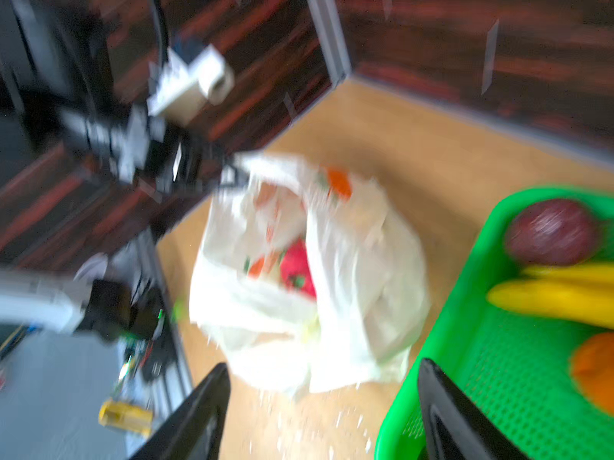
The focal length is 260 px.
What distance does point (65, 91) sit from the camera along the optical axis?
0.24 meters

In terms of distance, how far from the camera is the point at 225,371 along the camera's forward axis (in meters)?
0.09

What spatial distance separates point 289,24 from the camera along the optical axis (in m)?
0.68

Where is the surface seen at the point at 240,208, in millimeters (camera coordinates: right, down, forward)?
(-75, -23, 297)

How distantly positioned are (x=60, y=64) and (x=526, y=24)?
0.56 metres

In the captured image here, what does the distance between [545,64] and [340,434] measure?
57.6 centimetres

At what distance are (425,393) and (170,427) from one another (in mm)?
77

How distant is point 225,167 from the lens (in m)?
0.28

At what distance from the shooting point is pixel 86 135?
26.5 centimetres

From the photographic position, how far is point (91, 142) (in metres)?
0.27

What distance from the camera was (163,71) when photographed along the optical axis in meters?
0.26

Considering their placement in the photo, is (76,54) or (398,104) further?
(398,104)

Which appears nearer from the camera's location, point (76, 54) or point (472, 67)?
point (76, 54)

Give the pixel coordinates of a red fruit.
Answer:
(297,270)

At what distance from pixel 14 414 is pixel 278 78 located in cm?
95.7

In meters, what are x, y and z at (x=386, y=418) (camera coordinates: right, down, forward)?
(0.078, 0.171, 0.248)

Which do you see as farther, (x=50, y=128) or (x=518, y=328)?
(x=518, y=328)

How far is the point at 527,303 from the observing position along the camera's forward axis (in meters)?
0.25
